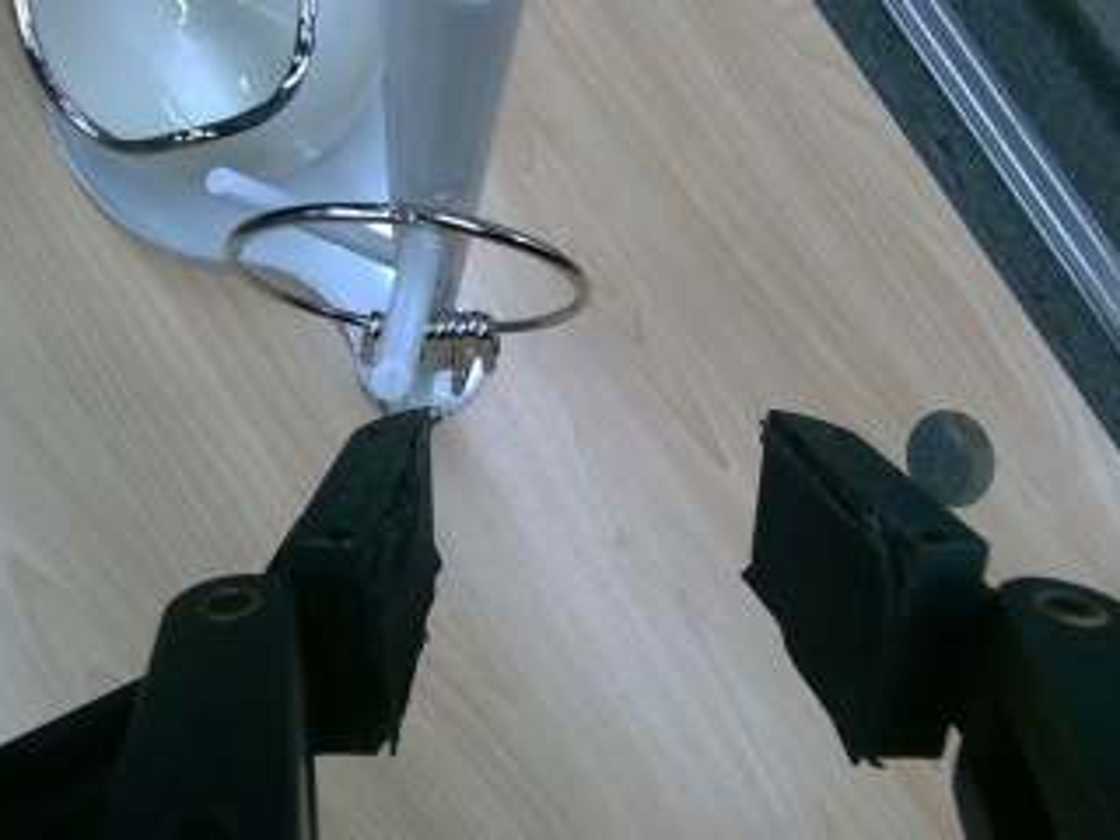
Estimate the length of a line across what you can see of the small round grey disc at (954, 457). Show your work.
Real size ≈ 5.0 cm
Opposite edges: (915, 424), (990, 488)
Size in the image = √((990 - 915)² + (488 - 424)²) = 99 px
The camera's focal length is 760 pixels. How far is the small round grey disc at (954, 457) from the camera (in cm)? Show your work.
Distance = focal length × real size / size in the image = 760 × 5.0 / 99 = 38.4 cm
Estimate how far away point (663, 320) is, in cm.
36.4
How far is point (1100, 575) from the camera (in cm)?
38.5
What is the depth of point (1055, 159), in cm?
108.8
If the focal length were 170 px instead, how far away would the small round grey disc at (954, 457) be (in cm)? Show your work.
Distance = focal length × real size / size in the image = 170 × 5.0 / 99 = 8.6 cm
